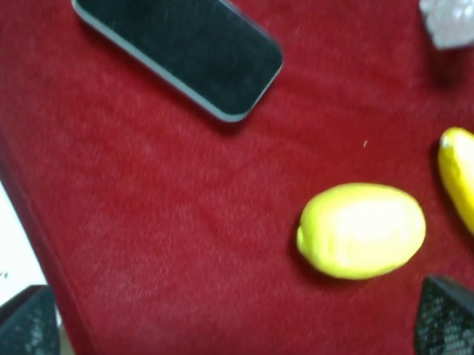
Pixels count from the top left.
Would the hand remain short of the eraser block at x=179, y=49 following a 10 centimetres forward move along its axis?
A) No B) Yes
-> B) Yes
Range to the lemon at x=361, y=230?
A) 59 centimetres B) 42 centimetres C) 30 centimetres D) 84 centimetres
-> C) 30 centimetres
The eraser block at x=179, y=49 — how much sideways and how much up or down to line up?
A) right 2 centimetres, up 4 centimetres B) right 2 centimetres, down 4 centimetres C) left 2 centimetres, up 4 centimetres D) left 2 centimetres, down 4 centimetres
-> C) left 2 centimetres, up 4 centimetres
is the lemon at x=361, y=230 left of the jaws
A) No B) Yes
-> A) No
